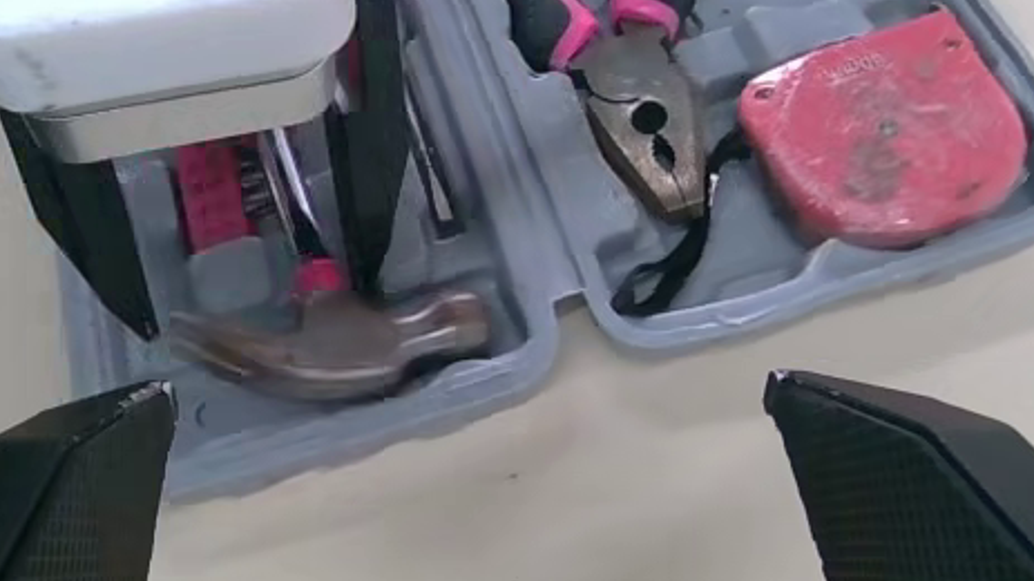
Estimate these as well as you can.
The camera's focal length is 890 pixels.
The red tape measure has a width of 2.3 in.
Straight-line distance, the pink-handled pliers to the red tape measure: 2.6 in.
